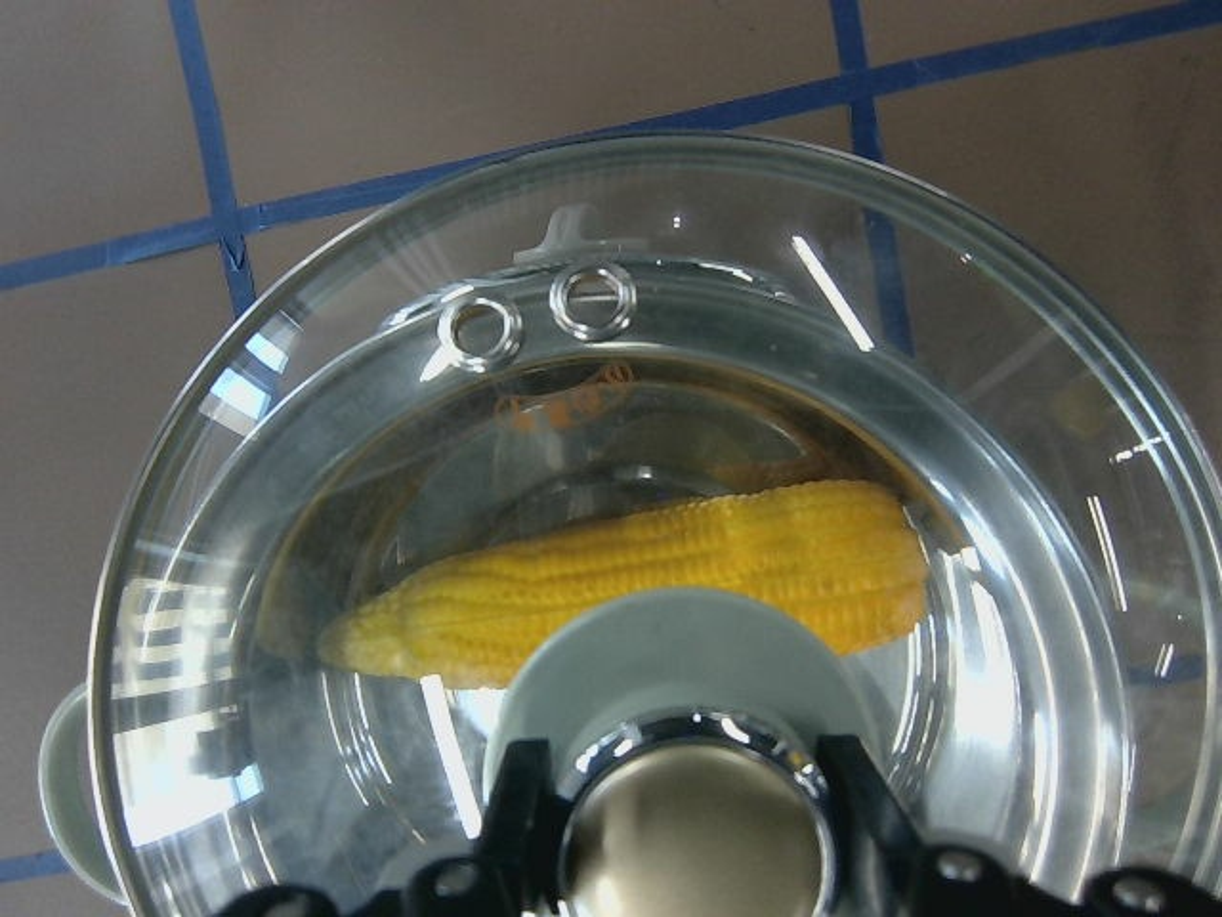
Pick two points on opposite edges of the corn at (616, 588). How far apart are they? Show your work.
Actual size ≈ 16.3 cm
Edges: (341, 616), (926, 558)
Apparent size = sqrt((926 - 341)^2 + (616 - 558)^2) = 588 px
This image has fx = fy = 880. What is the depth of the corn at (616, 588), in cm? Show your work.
Distance from the camera = focal length * actual size / apparent size = 880 * 16.3 / 588 = 24.4 cm
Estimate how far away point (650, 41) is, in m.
0.323
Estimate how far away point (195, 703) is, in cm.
20.9
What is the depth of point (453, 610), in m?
0.252
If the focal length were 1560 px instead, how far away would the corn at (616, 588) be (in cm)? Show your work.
Distance from the camera = focal length * actual size / apparent size = 1560 * 16.3 / 588 = 43.2 cm
